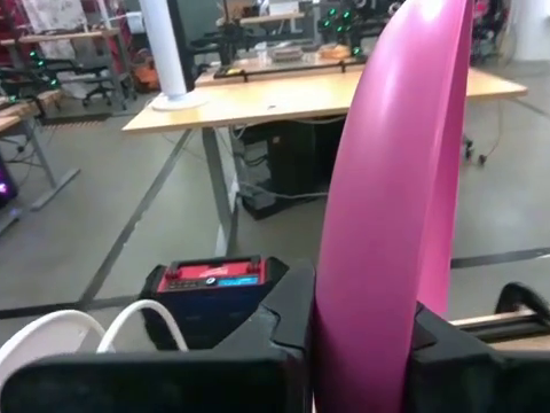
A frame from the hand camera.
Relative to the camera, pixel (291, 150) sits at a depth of 2.25 m.
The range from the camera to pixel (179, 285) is 1.29 m.
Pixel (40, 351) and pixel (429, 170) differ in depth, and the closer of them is pixel (429, 170).
